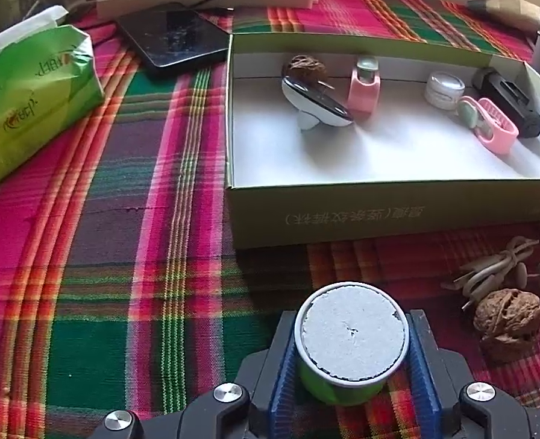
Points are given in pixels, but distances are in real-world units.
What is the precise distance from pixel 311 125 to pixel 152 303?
128mm

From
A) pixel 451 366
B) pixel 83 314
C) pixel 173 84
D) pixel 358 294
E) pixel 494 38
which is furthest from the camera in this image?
pixel 494 38

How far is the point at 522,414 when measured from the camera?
2.26 inches

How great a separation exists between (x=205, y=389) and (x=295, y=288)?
54mm

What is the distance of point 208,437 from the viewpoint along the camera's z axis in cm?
6.6

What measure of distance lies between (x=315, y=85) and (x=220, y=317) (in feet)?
0.467

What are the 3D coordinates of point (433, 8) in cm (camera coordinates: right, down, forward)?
(21.5, -30.5, 42.8)

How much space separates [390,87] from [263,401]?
234 mm

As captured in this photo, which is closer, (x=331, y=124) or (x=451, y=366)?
(x=451, y=366)

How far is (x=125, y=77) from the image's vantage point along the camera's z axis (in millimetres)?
257

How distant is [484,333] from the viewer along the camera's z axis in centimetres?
11.6

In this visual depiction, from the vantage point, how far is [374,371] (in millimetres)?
91

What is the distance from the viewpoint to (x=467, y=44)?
342 mm

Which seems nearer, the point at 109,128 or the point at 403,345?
the point at 403,345

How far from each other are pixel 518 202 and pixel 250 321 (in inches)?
5.34

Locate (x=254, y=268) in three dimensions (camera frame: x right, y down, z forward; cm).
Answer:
(-0.7, 2.0, 15.2)

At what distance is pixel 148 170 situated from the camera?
192 millimetres

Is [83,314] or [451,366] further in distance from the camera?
[83,314]

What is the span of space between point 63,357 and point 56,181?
103 mm

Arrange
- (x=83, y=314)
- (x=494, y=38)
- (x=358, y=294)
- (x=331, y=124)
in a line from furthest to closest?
(x=494, y=38)
(x=331, y=124)
(x=83, y=314)
(x=358, y=294)

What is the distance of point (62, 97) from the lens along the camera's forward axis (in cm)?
19.5

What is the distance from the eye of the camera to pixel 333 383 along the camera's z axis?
9.1cm

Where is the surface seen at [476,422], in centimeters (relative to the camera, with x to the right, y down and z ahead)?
(4.3, 4.5, 6.3)
